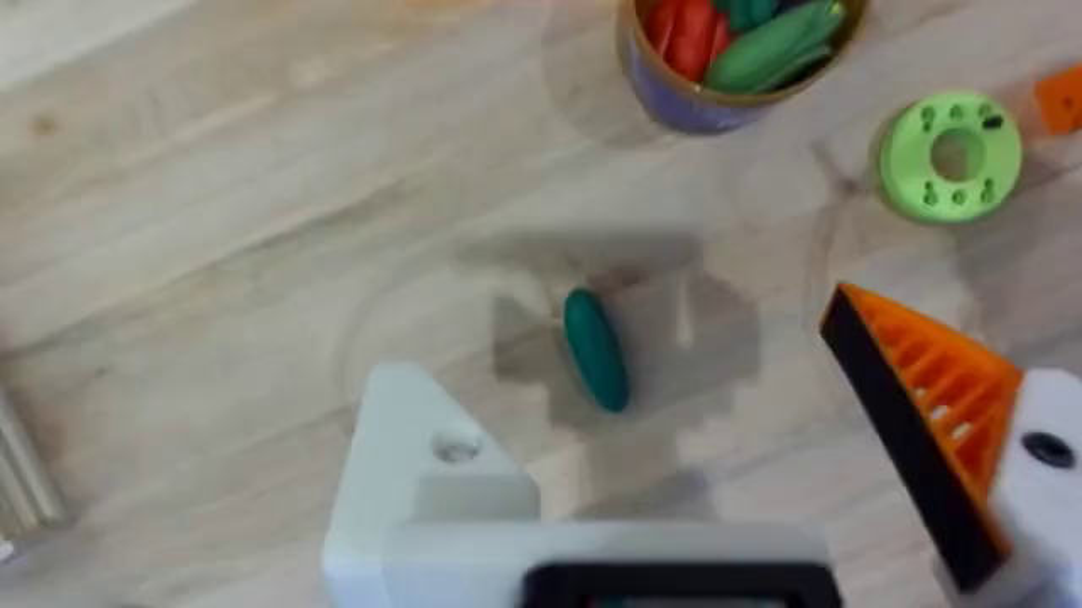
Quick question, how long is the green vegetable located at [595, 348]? Taking its longest dimension, the green vegetable located at [595, 348] measures about 9.3 centimetres.
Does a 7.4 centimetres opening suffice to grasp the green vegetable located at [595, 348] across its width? yep
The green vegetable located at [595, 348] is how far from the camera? The green vegetable located at [595, 348] is at a depth of 44.2 centimetres.
